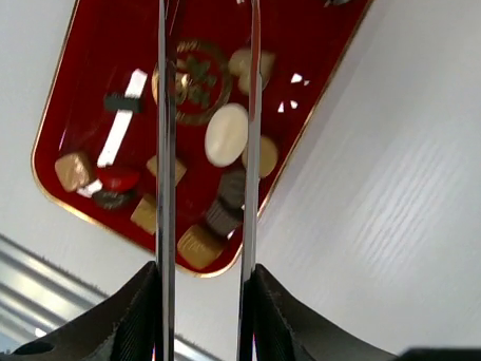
Query: Which border of the frame, left or right, lies nearest the tan square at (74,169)?
Result: left
Query: Which half of the photo would you search to find the tan square, left or right?
Result: left
